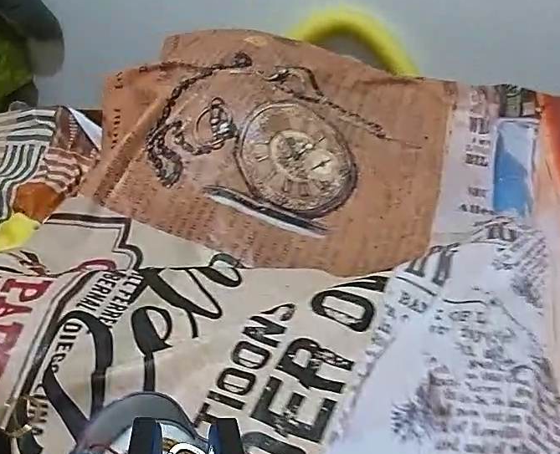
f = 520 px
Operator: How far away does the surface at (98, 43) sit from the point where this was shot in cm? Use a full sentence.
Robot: The distance from the camera to the surface at (98, 43) is 149.1 centimeters.
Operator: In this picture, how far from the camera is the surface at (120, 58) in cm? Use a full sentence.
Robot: Relative to the camera, the surface at (120, 58) sits at a depth of 151.1 centimeters.
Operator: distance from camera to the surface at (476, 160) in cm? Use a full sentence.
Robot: The surface at (476, 160) has a depth from the camera of 59.8 centimeters.
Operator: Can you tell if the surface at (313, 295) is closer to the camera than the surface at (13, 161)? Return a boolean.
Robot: True
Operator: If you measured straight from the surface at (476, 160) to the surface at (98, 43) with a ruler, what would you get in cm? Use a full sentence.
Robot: The real-world distance between the surface at (476, 160) and the surface at (98, 43) is approximately 129.3 centimeters.
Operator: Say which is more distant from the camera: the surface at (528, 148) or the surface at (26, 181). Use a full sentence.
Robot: Of the surface at (528, 148) and the surface at (26, 181), the one with the larger depth is the surface at (26, 181).
